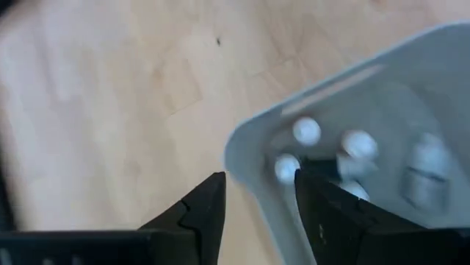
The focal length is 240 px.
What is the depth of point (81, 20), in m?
0.265
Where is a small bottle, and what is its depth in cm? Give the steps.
Location: (427, 185)
Edge pixels: (425, 210), (427, 133)
Apparent size = √((427 - 425)² + (210 - 133)²) = 77 px
True size ≈ 5.2 cm
Distance from the camera = focal length · true size / apparent size = 240 · 5.2 / 77 = 16.2 cm
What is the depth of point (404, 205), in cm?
16.6
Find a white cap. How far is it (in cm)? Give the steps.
Location: (305, 128)
Edge pixels: (292, 131), (320, 131)
Apparent size = 320 - 292 = 28 px
True size ≈ 2.0 cm
Distance from the camera = focal length · true size / apparent size = 240 · 2.0 / 28 = 17.1 cm
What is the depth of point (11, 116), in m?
0.304
